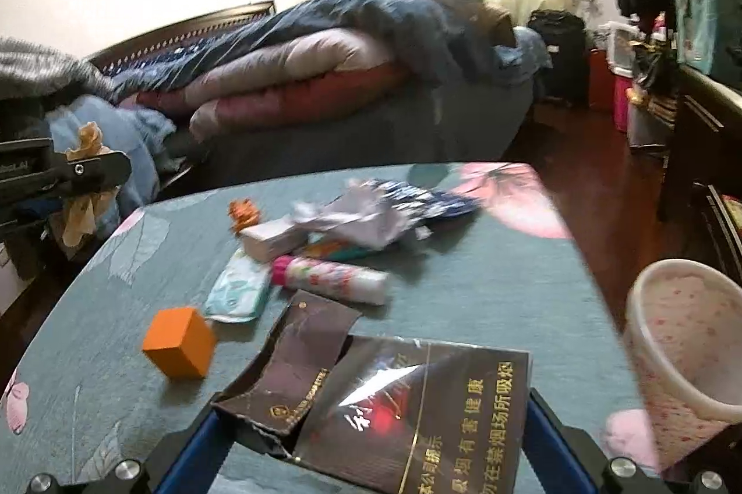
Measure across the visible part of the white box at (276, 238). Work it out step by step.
Real size ≈ 5.3 cm
Endpoints: (243, 250), (303, 229)
Size in the image = sqrt((303 - 243)^2 + (250 - 229)^2) = 64 px
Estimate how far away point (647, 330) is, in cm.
27.6
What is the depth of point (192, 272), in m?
0.309
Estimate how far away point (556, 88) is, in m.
2.047
